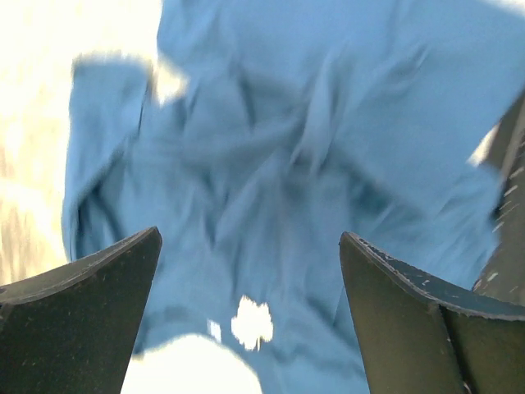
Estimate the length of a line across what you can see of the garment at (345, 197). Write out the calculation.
Actual span: about 42.8 cm
Edge pixels: (65, 197), (498, 197)
Span in pixels = 498 - 65 = 433 px
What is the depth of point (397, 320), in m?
0.085
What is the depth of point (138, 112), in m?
0.357
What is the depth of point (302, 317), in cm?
28.6
